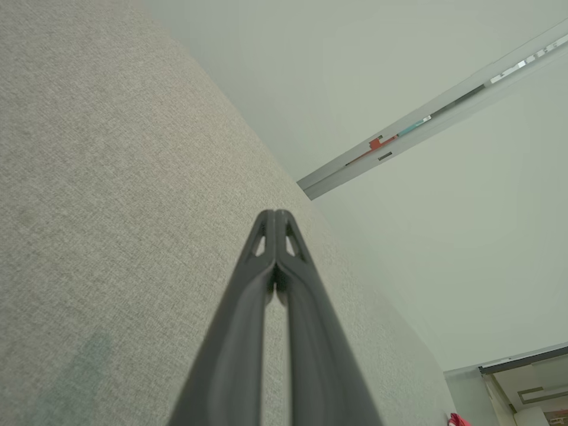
Depth reading at the spot at pixel x=197, y=180?
Answer: 25.2 cm or so.
What's the depth of the spot at pixel x=441, y=77 in this frame?
Answer: The camera is 62.3 cm from the spot at pixel x=441, y=77.
Report the depth value at the spot at pixel x=21, y=80.
Answer: Depth: 16.3 cm.
Tell me the distance from the viewpoint to the spot at pixel x=193, y=83.
Answer: The camera is 33.5 cm from the spot at pixel x=193, y=83.
